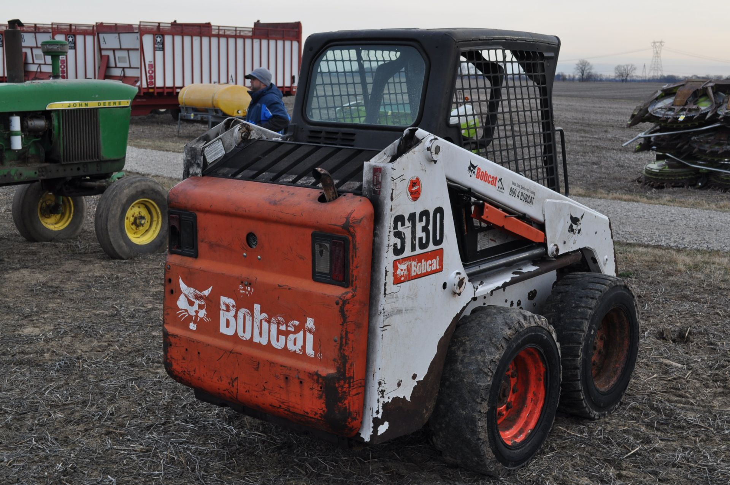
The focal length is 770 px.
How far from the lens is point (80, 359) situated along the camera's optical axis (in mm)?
5086

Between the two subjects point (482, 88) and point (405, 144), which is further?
point (482, 88)

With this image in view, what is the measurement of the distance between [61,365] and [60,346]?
0.42 m

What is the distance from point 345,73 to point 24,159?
4.82 meters

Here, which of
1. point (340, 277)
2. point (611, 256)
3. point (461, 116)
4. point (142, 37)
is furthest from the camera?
point (142, 37)

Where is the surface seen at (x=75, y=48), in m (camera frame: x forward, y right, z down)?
(23.72, -8.91, -5.95)

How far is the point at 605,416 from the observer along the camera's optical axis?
4.27m

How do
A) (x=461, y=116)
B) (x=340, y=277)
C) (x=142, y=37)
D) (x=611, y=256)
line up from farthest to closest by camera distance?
(x=142, y=37) > (x=611, y=256) > (x=461, y=116) > (x=340, y=277)

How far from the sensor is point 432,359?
3289 mm

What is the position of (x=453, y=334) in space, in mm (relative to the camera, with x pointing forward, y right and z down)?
(3469, 397, 415)

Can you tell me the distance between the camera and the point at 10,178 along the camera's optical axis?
7.35 meters

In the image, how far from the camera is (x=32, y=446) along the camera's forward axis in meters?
3.85

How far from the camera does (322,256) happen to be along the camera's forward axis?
10.2 feet

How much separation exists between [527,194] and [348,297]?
4.01ft

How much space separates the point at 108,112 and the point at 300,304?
18.4 feet

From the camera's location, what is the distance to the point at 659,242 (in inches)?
352

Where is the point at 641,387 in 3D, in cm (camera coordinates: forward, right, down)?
(472, 169, 88)

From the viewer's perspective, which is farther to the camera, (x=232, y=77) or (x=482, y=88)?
(x=232, y=77)

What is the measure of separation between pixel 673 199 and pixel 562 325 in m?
9.55

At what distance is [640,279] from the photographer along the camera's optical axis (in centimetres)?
728

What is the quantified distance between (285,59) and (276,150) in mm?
23417

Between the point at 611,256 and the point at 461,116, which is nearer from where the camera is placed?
the point at 461,116

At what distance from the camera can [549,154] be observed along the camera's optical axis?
4.34 metres
